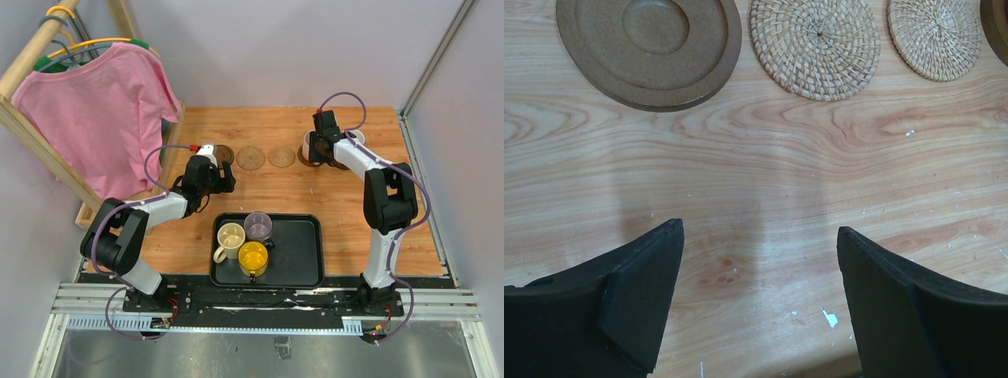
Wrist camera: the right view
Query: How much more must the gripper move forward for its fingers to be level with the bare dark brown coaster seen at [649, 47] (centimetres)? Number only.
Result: 11.1
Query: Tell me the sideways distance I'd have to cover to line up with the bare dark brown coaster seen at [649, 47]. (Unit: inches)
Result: left: 2.8
